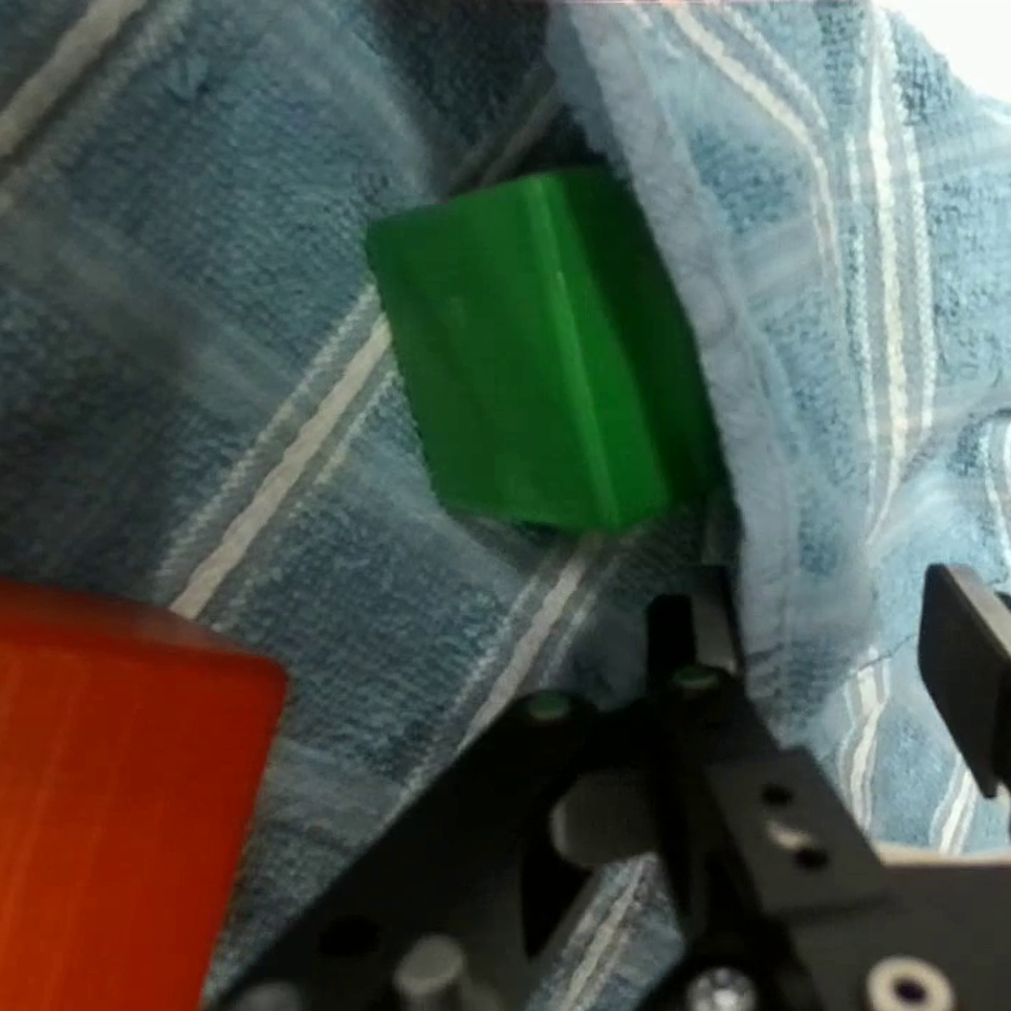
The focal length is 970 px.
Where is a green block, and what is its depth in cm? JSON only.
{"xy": [510, 354], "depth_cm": 14.0}
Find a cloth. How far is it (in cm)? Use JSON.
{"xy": [802, 382], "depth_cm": 14.5}
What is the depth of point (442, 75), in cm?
16.5
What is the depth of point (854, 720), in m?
0.243
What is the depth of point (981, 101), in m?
0.194
